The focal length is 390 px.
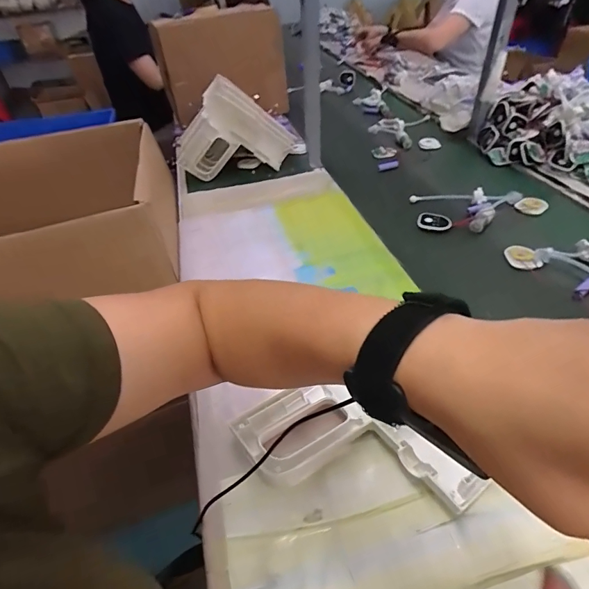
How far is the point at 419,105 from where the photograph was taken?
118.0cm

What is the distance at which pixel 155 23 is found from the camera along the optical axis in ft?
3.360

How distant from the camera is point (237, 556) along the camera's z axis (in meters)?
0.345

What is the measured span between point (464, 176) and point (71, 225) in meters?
0.830

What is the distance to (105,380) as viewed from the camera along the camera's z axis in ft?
0.729

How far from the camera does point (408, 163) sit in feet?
3.078

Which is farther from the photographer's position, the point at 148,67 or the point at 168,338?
the point at 148,67

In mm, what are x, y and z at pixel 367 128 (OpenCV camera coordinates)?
(208, -472, 1108)

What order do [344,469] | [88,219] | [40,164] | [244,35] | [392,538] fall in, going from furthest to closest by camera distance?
1. [244,35]
2. [40,164]
3. [88,219]
4. [344,469]
5. [392,538]

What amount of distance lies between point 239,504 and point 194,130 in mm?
780

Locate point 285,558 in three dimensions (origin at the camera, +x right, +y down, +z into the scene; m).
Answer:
(-0.008, 0.232, 0.340)

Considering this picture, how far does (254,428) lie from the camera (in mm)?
415

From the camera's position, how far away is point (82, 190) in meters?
0.927

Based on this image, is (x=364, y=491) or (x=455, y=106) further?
(x=455, y=106)

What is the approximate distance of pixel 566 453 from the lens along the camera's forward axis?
115 millimetres

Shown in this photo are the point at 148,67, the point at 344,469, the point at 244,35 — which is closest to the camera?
the point at 344,469

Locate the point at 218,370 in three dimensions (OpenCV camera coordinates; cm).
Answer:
(-5.6, 5.7, 28.9)

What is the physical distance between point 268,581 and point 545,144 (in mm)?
966

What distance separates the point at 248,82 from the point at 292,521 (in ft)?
4.030

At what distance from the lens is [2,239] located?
1.657 ft

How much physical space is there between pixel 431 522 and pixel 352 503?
0.072 meters

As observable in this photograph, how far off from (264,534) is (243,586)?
0.042 metres

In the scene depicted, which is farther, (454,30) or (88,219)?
(454,30)
